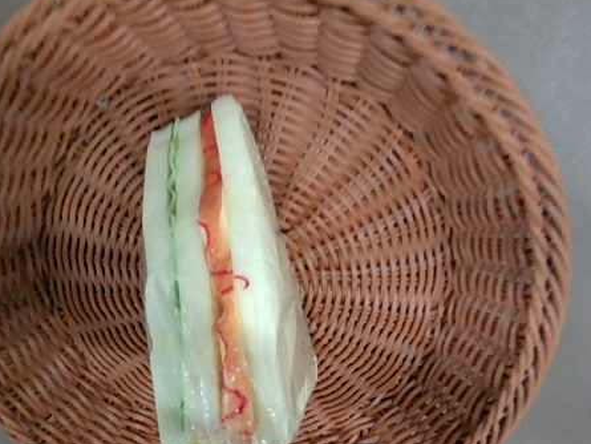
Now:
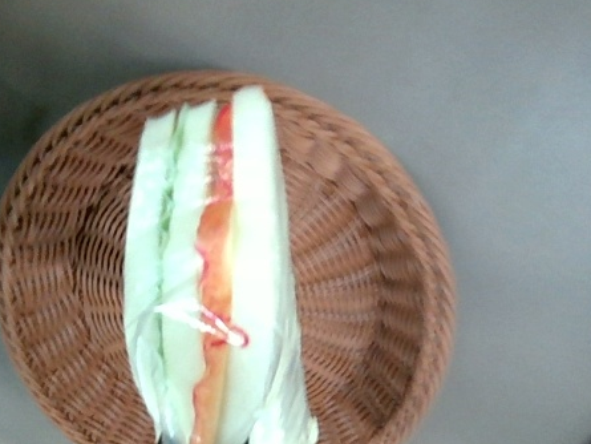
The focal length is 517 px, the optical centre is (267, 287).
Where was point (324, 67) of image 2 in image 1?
out of view
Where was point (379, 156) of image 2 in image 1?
[420, 8]
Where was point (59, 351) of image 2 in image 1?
[48, 391]
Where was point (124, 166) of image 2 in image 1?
[76, 130]
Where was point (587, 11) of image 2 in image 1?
out of view
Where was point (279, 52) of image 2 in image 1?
out of view
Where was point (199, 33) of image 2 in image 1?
out of view
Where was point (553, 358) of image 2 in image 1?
out of view
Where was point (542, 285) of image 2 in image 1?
out of view
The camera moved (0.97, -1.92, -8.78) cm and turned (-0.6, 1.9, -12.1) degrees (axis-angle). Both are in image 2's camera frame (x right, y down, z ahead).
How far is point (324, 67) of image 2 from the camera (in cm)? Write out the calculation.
In image 1: out of view, so can't triangulate
Estimated depth ≈ 31.2 cm
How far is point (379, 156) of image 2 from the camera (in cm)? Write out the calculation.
In image 1: (420, 8)
Lens distortion: small
Corrected for the turn = (420, 8) rotated by (0.6, -1.9, 12.1) degrees = (458, 40)
Shift in y = 40 − 156 = -116 px
Pixels from centre = 40 − 287 = -247 px
Depth = (focal length × move down − pixels from centre × move ahead) / shift = (517 × (-1.92) − (-247) × (-8.78)) / (-116) = (-992.64 − 2168.66) / (-116) = -3161.3 / (-116) = 27.3 cm
